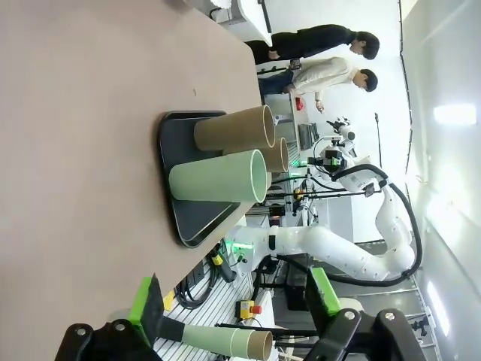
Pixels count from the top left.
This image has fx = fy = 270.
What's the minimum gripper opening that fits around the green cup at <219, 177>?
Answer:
Looks like 7.1 cm.
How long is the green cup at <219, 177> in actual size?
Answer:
I'd guess 17.2 cm.
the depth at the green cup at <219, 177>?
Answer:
Depth: 42.3 cm.
